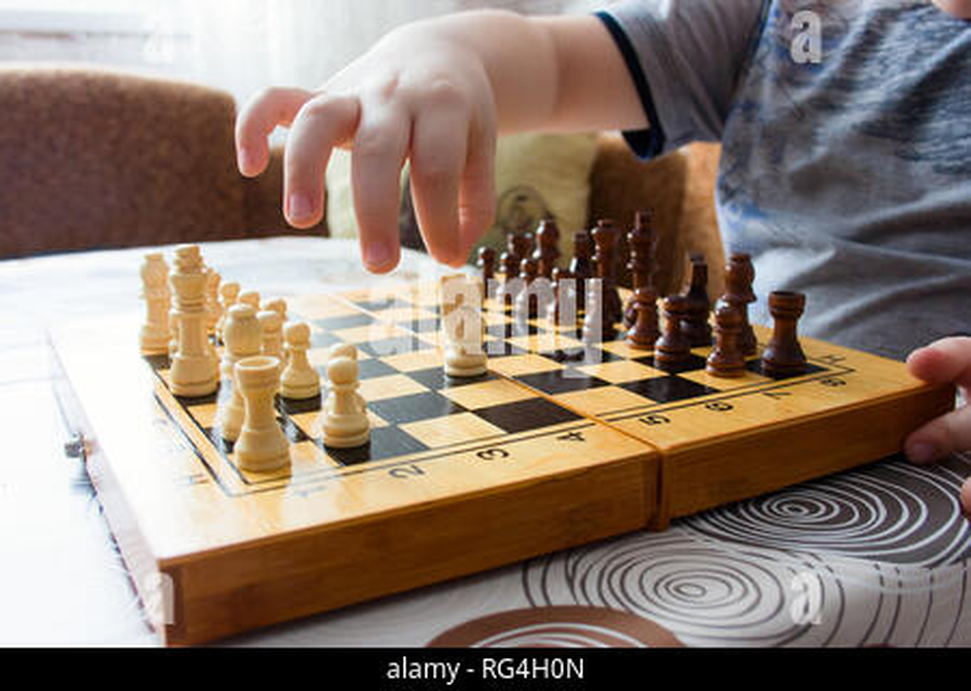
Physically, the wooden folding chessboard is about 0.300 metres in length.
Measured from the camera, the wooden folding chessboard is 0.467 metres away.
